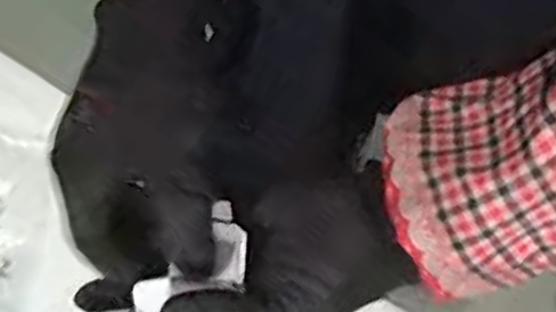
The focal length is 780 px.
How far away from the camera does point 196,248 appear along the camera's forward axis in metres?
0.343

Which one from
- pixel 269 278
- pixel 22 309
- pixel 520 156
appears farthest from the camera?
pixel 22 309

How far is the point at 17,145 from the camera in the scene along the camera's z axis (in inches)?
23.71

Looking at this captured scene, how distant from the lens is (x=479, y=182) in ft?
0.982

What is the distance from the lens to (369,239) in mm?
337

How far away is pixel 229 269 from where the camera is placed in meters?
0.345

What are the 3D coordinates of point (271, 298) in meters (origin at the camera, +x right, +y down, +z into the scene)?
(-0.003, 0.060, 0.326)

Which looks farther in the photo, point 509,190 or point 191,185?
point 191,185

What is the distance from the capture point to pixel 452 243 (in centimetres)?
30.9

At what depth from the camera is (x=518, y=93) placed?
32.3 cm

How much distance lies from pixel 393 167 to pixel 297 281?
0.207 ft

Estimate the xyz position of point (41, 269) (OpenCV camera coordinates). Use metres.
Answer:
(-0.178, 0.085, 0.587)

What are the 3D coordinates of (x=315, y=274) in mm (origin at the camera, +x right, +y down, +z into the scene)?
(16, 51, 332)

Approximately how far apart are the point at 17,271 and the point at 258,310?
0.324 m

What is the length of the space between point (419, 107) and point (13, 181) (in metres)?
0.361

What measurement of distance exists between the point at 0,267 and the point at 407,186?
0.380 m

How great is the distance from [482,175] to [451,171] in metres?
0.013

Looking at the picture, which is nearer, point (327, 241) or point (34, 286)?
point (327, 241)

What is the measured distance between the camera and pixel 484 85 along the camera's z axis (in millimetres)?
349

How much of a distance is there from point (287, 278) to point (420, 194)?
0.221 ft

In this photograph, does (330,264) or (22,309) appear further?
(22,309)

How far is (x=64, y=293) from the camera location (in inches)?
23.00

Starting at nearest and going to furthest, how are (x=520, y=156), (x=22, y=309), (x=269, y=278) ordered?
(x=520, y=156)
(x=269, y=278)
(x=22, y=309)
